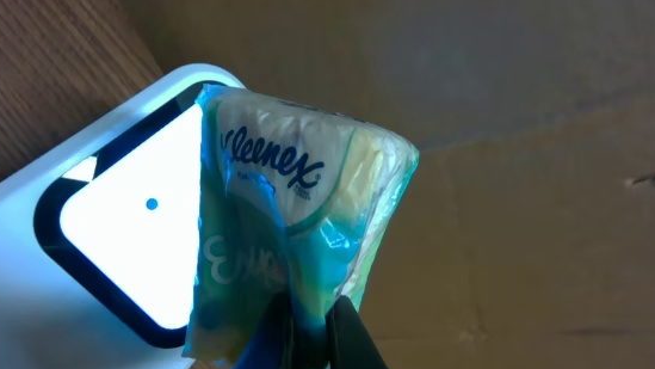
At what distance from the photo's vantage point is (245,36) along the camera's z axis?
232 millimetres

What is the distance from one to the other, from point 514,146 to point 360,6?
0.110 m

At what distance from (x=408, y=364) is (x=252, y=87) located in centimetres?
25.7

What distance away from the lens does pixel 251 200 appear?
9.1 cm

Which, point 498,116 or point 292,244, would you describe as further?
point 498,116

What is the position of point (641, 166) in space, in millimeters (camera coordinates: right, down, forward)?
(152, -9, 187)

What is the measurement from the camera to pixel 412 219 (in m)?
0.254

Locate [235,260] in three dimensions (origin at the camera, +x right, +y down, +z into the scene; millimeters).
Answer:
(-23, 19, 98)

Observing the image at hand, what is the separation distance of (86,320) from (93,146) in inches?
2.14

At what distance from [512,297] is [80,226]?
0.818ft

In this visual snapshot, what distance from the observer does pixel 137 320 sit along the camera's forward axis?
0.126 metres

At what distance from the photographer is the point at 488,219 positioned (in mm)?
233

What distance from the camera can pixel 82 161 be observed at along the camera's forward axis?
0.379 ft

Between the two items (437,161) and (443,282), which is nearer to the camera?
(437,161)

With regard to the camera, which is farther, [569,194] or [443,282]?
[443,282]

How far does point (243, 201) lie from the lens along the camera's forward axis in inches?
3.64

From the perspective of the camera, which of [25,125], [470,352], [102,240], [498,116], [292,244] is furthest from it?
[470,352]

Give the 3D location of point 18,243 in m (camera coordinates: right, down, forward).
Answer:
(-0.088, 0.017, 0.108)

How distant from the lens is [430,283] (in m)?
0.277

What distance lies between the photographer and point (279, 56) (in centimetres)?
23.1

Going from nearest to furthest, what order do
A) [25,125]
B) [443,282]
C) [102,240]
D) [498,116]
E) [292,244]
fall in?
[292,244] → [102,240] → [25,125] → [498,116] → [443,282]

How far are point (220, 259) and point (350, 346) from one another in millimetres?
46

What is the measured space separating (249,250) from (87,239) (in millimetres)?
58
